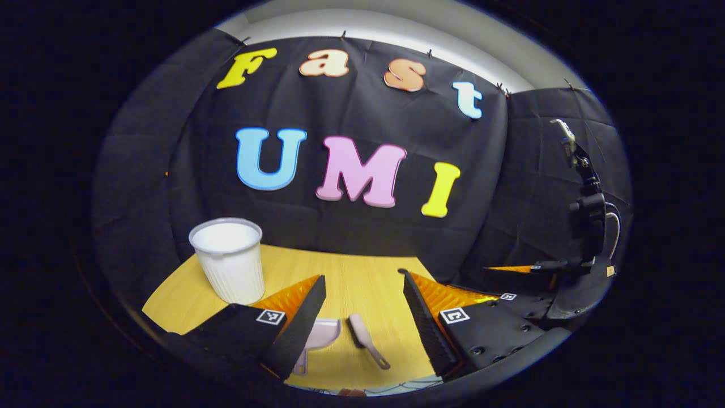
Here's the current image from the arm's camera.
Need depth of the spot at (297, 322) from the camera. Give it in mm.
about 73mm
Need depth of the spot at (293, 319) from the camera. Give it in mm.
about 69mm
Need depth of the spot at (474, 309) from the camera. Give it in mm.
about 62mm
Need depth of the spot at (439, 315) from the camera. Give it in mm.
about 67mm
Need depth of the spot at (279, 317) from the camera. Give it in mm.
about 64mm
